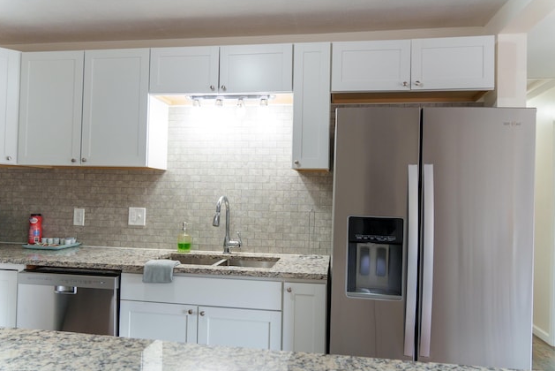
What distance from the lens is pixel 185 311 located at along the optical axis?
222 centimetres

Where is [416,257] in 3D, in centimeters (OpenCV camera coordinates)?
(65, 34, 193)

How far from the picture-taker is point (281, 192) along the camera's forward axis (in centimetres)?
279

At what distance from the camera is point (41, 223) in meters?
2.99

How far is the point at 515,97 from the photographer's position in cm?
235

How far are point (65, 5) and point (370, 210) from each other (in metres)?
2.15

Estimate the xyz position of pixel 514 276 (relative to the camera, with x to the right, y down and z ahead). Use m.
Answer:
(1.10, 0.42, 1.90)

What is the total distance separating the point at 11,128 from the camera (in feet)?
8.87

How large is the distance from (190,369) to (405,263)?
1.40 metres

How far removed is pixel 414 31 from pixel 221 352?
246 centimetres

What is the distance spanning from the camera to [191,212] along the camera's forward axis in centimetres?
289

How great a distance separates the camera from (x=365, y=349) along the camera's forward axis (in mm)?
1987

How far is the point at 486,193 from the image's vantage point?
6.29 ft

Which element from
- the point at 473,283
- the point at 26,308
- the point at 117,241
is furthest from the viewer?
the point at 117,241

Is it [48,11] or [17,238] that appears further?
[17,238]

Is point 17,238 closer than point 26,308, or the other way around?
point 26,308

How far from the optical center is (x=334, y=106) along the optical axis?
2.77 metres

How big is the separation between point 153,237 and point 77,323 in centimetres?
78

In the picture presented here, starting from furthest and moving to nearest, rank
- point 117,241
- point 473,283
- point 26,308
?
point 117,241
point 26,308
point 473,283

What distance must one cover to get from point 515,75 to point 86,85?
264 cm

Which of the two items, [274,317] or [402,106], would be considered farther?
[402,106]

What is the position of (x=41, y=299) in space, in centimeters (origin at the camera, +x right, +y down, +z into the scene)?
(-134, 65, 232)

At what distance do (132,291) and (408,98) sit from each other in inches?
80.9
